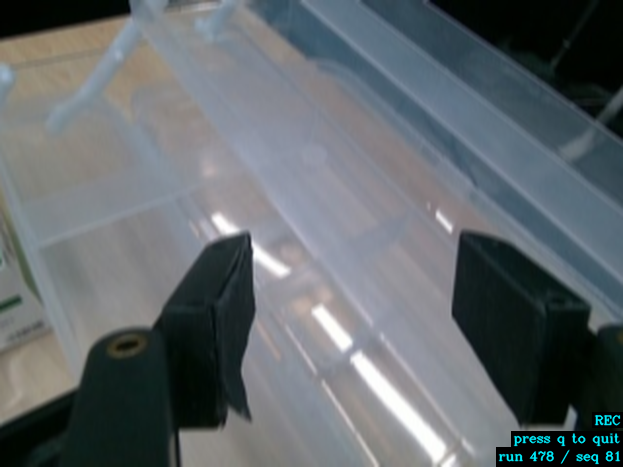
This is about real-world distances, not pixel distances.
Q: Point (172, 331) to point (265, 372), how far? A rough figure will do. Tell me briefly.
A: Estimated: 23 centimetres.
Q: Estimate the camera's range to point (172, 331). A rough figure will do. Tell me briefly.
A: Depth: 7 centimetres.
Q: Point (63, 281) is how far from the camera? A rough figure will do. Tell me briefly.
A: Estimated at 30 centimetres.
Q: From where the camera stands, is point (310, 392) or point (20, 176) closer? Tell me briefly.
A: Looks like point (310, 392).
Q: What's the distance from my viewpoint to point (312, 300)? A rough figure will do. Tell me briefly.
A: Around 32 centimetres.
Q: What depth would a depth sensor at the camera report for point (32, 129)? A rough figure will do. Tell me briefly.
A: That's 38 centimetres.
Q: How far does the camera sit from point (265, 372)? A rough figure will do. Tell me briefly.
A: I'd estimate 28 centimetres.
